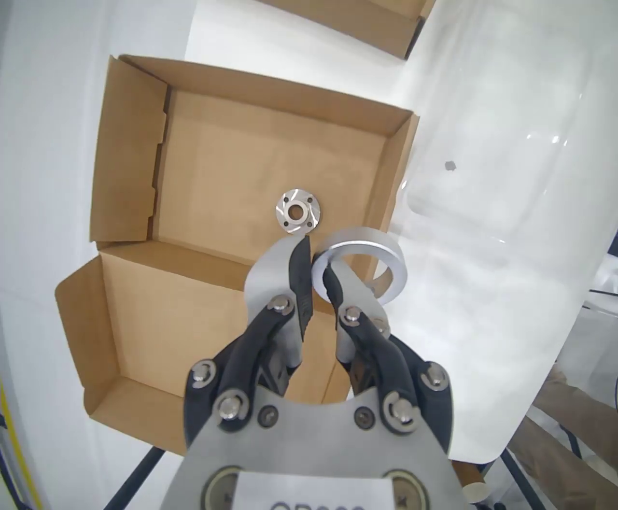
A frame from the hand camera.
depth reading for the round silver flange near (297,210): 11.4 inches
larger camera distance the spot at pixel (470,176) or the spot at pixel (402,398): the spot at pixel (470,176)
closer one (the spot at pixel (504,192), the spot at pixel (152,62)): the spot at pixel (152,62)
